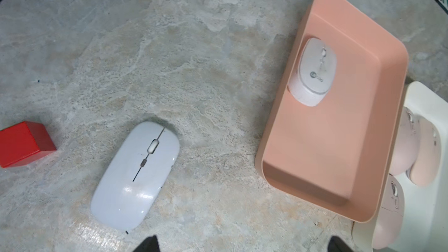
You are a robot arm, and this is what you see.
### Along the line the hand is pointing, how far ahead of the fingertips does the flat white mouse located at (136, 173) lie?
11.1 cm

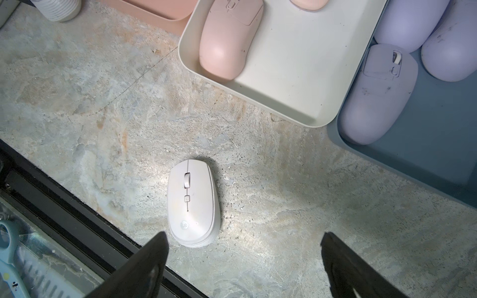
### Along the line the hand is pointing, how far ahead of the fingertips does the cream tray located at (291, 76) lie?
17.2 cm

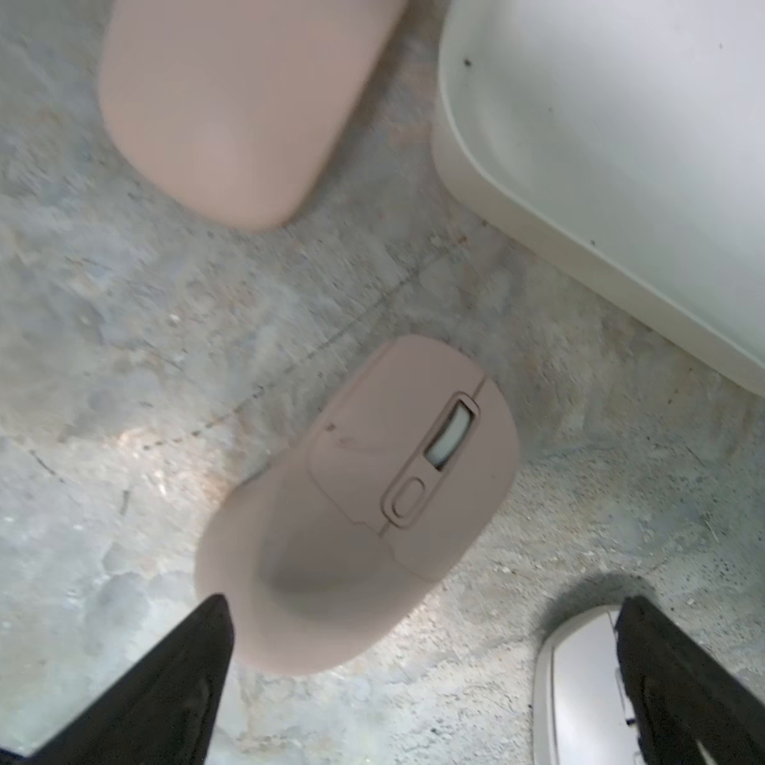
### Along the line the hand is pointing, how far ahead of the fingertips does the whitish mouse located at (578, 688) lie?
2.6 cm

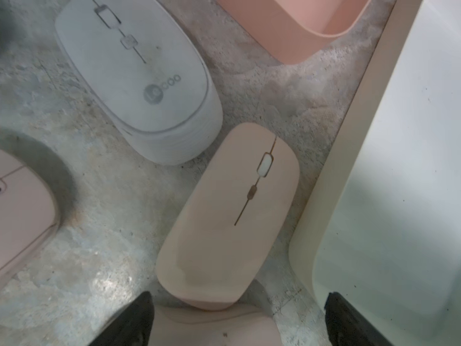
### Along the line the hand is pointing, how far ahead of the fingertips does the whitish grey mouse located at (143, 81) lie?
4.8 cm

